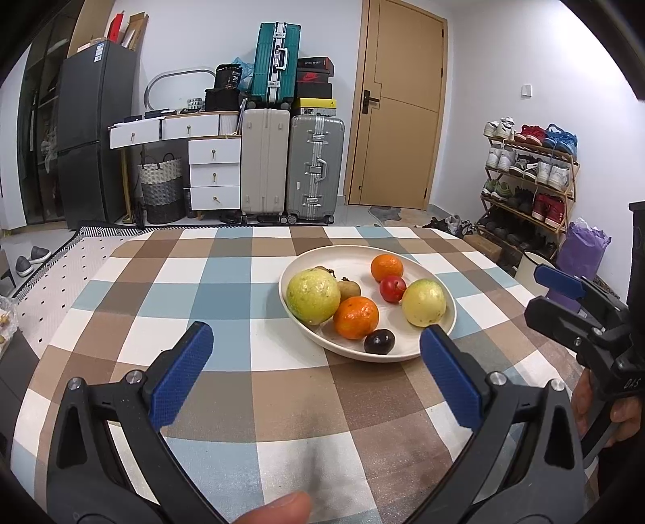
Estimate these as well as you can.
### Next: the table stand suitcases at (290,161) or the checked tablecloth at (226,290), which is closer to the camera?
checked tablecloth

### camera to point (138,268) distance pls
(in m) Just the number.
0.29

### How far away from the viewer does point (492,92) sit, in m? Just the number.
1.31

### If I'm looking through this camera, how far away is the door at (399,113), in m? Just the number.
1.91

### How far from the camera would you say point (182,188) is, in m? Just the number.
1.55

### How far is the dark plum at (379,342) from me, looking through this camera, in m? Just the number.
0.19

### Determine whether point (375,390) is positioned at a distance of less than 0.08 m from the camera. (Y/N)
N.

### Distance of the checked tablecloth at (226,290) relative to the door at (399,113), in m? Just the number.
2.27

